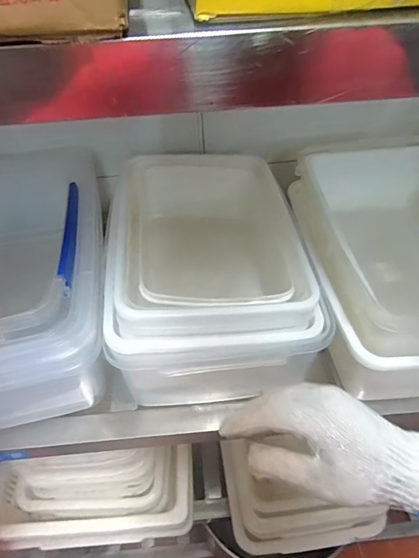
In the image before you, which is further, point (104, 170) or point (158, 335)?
point (104, 170)

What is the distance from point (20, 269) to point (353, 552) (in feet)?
4.27

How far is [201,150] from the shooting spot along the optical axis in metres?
0.80

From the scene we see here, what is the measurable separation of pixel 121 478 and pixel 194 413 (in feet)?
0.82

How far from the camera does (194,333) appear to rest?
0.46 metres

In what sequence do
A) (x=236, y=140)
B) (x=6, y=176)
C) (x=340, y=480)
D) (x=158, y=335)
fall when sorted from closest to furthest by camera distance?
(x=340, y=480)
(x=158, y=335)
(x=6, y=176)
(x=236, y=140)

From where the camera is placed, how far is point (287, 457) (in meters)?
0.32

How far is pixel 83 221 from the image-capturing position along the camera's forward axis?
547 millimetres

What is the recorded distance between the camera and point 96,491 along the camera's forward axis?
0.69 m

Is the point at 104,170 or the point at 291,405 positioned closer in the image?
the point at 291,405

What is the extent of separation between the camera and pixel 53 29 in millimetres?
176

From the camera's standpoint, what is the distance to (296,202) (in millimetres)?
631

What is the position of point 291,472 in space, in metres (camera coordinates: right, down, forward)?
(0.066, 0.156, 0.317)

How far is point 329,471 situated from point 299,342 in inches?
6.84

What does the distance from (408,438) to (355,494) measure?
0.07m

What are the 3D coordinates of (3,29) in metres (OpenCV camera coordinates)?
(-0.090, -0.109, 0.171)

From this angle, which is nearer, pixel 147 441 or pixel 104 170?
pixel 147 441

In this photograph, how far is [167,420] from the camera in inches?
21.10

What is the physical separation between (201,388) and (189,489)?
295 mm

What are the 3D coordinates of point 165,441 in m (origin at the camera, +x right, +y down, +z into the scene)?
(-0.060, 0.221, 0.535)

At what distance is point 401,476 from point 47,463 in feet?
1.71

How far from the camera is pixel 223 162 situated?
24.31 inches

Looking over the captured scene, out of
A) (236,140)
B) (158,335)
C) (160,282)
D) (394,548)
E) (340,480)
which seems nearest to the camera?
(340,480)
